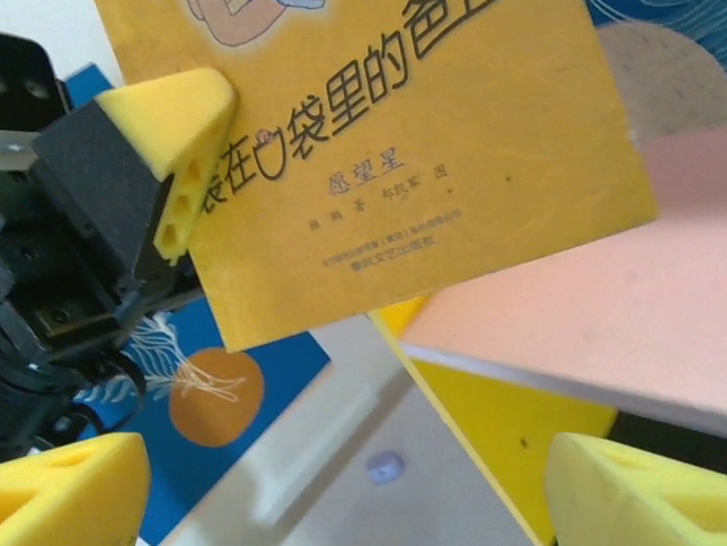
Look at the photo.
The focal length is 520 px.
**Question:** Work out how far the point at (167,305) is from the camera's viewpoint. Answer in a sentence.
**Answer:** Seen from the camera, the point at (167,305) lies at a depth of 0.200 m.

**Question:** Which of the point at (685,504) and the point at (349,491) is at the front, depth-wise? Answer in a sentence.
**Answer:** Looking at the point at (685,504) and the point at (349,491), what sits nearer the lens is the point at (685,504).

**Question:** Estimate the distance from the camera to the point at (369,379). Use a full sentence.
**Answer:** The distance between the camera and the point at (369,379) comes out to 1.001 m.

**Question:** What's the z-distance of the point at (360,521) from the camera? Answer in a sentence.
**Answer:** The estimated depth of the point at (360,521) from the camera is 0.772 m.

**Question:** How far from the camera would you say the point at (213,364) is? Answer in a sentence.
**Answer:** From where the picture was taken, the point at (213,364) is about 0.827 m away.

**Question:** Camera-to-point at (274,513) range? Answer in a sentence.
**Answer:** The distance from the camera to the point at (274,513) is 0.898 m.

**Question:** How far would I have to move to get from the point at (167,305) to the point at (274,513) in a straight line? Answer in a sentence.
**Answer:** In the real scene, the point at (167,305) and the point at (274,513) are separated by 0.814 m, point to point.

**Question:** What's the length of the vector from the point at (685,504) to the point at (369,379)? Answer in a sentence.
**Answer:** Taking depth into account, the point at (685,504) and the point at (369,379) are 0.946 m apart.

